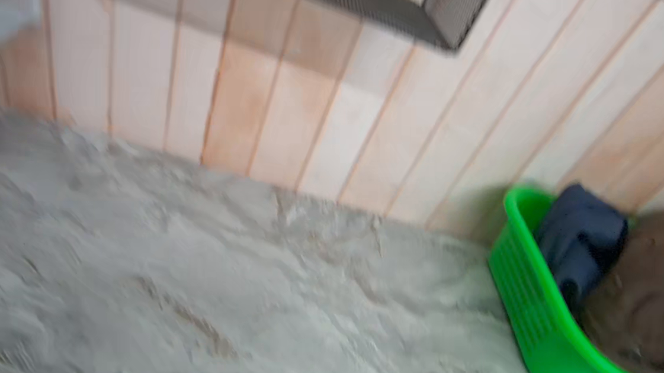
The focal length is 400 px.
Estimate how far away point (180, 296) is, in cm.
38.0
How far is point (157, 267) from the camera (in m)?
0.393
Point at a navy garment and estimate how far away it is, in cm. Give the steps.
Location: (580, 234)
Edges: (552, 272), (607, 203)
Span in pixels = sqrt((607 - 552)^2 + (272 - 203)^2) = 88 px
True span: about 10.3 cm
Distance from the camera = focal length * true span / span in pixels = 400 * 10.3 / 88 = 46.8 cm
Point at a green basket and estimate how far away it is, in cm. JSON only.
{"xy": [572, 369], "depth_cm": 40.5}
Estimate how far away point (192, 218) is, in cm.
44.8
